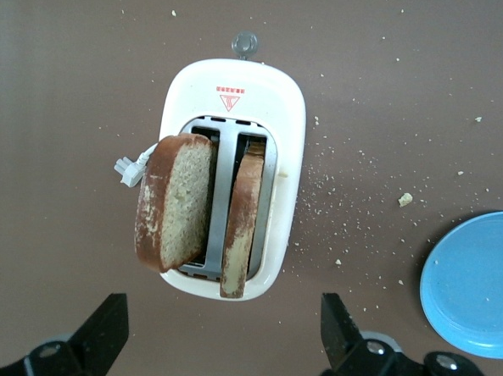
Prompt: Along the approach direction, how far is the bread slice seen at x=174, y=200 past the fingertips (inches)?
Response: 2.9 inches

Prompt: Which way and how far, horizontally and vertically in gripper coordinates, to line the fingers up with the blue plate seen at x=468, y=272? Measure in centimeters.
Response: 30.3 centimeters to the right, 8.7 centimeters down

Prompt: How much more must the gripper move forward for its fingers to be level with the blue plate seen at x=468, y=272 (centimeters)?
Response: 25.9 centimeters

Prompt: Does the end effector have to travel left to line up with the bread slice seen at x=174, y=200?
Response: yes

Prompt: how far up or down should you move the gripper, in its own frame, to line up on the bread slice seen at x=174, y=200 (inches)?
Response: 1.5 inches up

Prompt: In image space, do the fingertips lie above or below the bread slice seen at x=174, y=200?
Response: below

